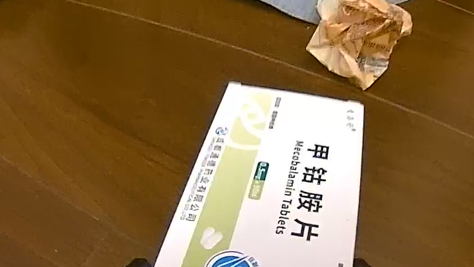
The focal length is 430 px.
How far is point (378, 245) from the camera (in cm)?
19.1
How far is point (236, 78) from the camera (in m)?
0.26
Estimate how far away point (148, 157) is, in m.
0.22
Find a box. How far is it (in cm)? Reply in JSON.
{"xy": [262, 223], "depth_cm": 15.2}
